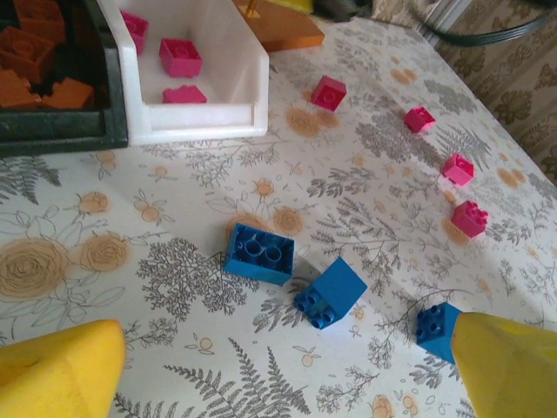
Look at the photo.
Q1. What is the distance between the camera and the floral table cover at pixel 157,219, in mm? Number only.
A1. 253

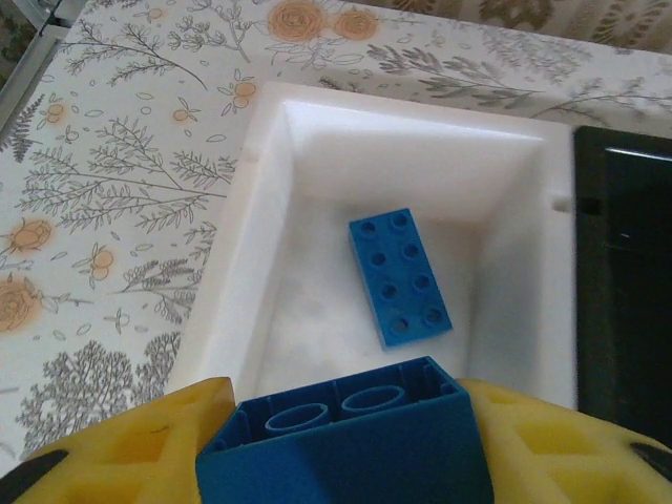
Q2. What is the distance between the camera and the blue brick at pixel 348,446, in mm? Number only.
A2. 66

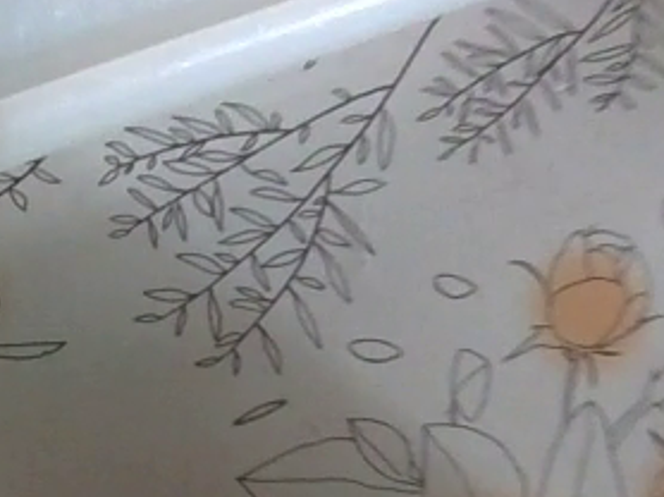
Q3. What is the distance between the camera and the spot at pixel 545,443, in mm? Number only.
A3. 136

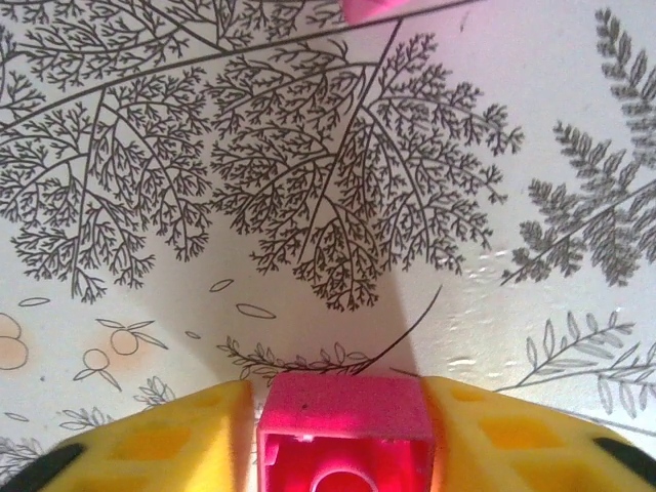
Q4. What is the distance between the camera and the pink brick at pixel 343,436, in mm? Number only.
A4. 75

